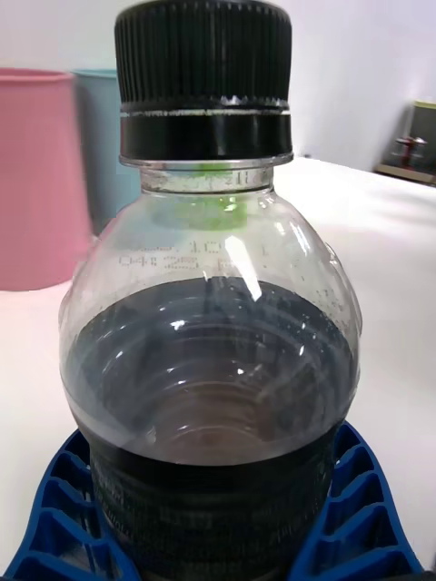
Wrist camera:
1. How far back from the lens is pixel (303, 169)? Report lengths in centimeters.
93.4 cm
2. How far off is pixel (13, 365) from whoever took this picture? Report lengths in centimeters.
33.1 cm
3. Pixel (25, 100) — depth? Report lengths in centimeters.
32.9 cm
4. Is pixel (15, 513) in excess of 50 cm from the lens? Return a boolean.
False
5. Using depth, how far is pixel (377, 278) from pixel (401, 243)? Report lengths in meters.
0.141 m
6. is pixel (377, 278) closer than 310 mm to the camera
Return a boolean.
False
